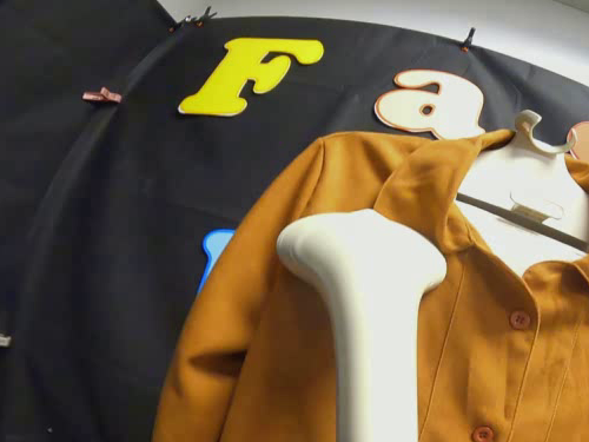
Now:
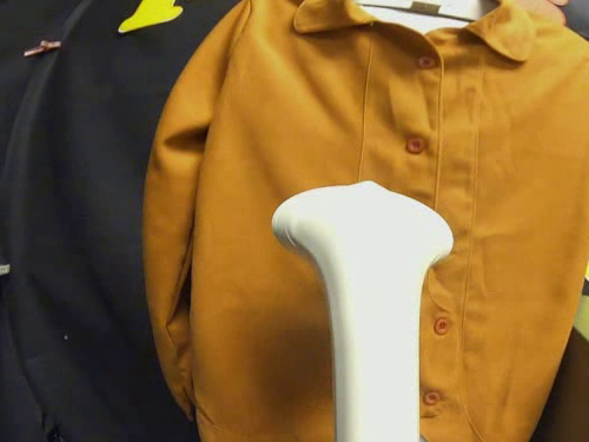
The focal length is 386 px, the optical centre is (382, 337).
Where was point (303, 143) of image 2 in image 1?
hidden
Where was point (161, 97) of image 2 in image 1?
[203, 222]
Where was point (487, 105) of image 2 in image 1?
[569, 381]
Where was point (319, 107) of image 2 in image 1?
hidden
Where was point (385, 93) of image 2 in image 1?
[462, 357]
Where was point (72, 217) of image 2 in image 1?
[84, 316]
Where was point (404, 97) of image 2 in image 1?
[483, 365]
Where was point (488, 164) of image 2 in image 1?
out of view
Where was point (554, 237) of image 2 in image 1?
out of view
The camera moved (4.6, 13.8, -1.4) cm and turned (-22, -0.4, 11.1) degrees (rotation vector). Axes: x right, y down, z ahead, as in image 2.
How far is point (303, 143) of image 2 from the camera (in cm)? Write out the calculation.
In image 1: hidden, so can't triangulate
Depth by eye ≈ 27.4 cm
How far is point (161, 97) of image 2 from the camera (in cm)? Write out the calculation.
In image 1: (203, 222)
Lens distortion: too large to triangulate
Depth by eye ≈ 51.1 cm
